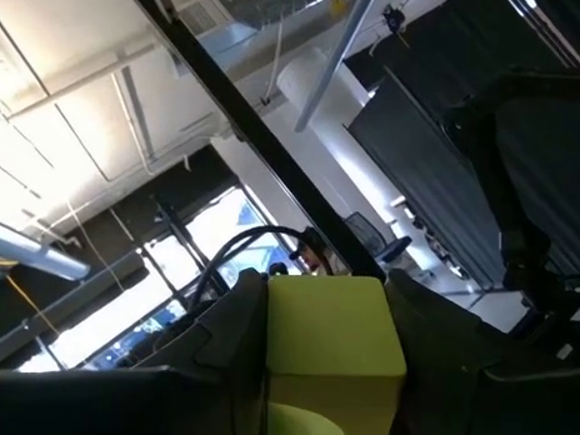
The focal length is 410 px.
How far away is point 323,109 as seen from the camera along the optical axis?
372.2cm

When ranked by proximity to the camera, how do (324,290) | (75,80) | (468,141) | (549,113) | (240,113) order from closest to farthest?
(324,290) → (240,113) → (468,141) → (549,113) → (75,80)

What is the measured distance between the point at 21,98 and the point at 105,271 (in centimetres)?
209.3

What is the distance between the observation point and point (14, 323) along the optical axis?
3.850 metres

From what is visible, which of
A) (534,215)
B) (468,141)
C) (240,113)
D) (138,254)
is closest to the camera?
(240,113)

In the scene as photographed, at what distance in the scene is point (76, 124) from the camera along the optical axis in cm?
322.1

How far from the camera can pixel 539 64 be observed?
5.834 feet

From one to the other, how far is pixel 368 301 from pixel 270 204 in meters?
4.406

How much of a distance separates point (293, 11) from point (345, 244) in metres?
3.109

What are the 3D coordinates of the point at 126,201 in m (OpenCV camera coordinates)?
(-1.877, -0.179, 4.623)

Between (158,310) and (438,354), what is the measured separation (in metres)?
4.443

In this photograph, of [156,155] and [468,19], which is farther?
[156,155]

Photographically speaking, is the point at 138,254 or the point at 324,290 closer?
the point at 324,290

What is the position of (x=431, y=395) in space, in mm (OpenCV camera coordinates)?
(26, 33, 75)

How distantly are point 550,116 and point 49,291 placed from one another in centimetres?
439.3

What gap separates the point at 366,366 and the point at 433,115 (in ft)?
8.395

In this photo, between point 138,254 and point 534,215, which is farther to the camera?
point 138,254

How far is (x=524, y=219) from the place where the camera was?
0.718 meters

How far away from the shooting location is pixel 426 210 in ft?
9.992

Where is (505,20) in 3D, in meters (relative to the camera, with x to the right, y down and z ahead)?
(0.950, -0.869, 1.790)

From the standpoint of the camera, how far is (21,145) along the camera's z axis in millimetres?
3010

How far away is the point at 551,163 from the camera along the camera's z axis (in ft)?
6.668

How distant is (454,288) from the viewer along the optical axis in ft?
11.487
